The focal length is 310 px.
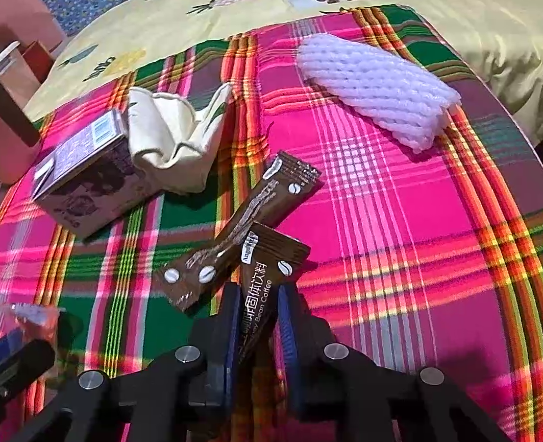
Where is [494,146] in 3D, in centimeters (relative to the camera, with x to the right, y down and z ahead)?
(12.9, -4.2, 14.3)

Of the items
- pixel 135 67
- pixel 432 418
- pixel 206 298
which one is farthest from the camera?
pixel 135 67

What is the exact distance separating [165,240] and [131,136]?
0.06 metres

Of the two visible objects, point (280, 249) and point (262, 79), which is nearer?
point (280, 249)

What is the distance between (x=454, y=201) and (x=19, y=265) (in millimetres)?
303

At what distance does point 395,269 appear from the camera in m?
0.12

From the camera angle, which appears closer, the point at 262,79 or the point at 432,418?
the point at 432,418

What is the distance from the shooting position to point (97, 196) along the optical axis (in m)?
0.17

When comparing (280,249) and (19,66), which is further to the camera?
(19,66)

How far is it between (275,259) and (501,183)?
12.5 cm

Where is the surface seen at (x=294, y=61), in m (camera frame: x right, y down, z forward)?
(0.020, -0.128, 0.229)

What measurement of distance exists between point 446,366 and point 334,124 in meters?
0.14

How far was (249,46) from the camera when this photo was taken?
0.26 meters

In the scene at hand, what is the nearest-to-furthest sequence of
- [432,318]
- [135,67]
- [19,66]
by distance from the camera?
[432,318], [135,67], [19,66]

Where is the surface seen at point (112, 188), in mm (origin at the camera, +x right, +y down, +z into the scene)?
(-95, -19, 168)

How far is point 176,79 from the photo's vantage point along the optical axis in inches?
10.50

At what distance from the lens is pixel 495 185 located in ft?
0.43

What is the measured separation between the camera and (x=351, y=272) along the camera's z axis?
0.13 meters

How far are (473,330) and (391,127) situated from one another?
4.27 inches

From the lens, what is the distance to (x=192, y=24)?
574 millimetres

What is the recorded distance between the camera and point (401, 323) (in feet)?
0.37

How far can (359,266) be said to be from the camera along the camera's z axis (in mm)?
131

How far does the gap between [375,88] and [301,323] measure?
0.13m
